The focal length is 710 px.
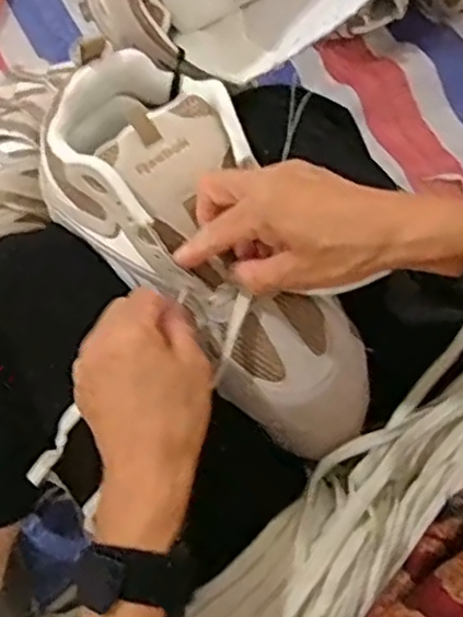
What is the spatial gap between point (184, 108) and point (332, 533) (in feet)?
0.857

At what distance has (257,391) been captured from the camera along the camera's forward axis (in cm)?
43.7

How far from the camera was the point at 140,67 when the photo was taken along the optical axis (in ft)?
1.438

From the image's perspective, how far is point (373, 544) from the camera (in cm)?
41.2

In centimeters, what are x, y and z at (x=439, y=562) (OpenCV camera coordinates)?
(10.1, 12.3, 36.5)

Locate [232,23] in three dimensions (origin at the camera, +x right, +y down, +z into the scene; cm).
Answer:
(0.1, -21.7, 52.6)

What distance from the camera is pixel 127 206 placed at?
39.9cm

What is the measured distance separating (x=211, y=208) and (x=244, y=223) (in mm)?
45

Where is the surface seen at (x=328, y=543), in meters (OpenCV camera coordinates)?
(0.054, 0.131, 0.417)

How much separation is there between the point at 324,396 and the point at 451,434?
0.077 meters

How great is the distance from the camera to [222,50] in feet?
1.719

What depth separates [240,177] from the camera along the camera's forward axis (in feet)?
1.264

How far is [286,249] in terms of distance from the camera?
364 millimetres

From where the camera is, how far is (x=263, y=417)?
450mm

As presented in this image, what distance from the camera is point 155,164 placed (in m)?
0.411
